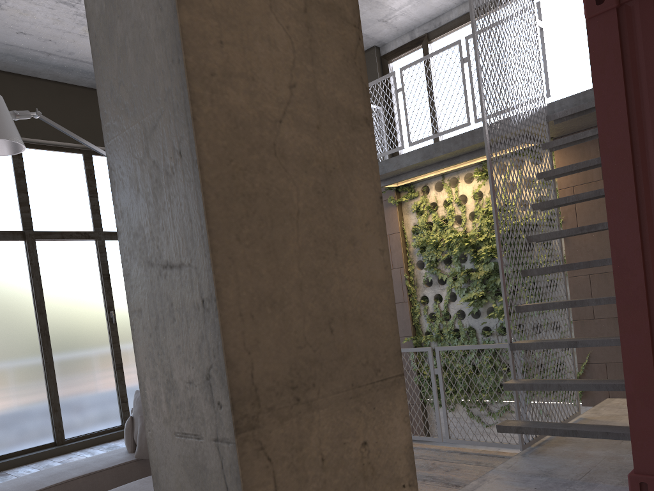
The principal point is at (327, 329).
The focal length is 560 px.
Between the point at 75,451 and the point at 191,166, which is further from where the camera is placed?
the point at 75,451

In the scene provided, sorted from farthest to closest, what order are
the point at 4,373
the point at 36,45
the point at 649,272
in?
the point at 4,373 > the point at 36,45 > the point at 649,272

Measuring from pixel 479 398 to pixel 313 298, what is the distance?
21.6 ft

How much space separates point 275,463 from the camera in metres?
1.08

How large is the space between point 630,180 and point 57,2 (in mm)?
6038

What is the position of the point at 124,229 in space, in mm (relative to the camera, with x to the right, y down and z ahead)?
(-436, -216, 1203)

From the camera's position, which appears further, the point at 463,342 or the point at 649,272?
the point at 463,342

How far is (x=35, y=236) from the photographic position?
7.62 m

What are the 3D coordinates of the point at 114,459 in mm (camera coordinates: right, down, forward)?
(-1838, 1115, 4832)

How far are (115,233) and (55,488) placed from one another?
5.10 m

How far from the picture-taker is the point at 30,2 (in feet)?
19.5

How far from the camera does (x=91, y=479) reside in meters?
4.48

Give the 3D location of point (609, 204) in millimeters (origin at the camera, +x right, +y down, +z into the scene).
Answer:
(1641, -725, 3251)

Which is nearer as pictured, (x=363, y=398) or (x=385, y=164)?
(x=363, y=398)

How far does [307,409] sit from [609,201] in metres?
2.84

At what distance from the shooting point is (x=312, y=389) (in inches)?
45.6

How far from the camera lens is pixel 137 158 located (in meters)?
1.13

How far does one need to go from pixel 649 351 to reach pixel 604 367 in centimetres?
336

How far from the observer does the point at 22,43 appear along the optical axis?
6.73 meters

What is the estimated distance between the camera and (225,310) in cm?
101

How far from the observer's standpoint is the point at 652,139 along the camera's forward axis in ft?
10.1

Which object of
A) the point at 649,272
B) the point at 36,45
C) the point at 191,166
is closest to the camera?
the point at 191,166

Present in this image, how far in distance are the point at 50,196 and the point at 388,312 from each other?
7.86m
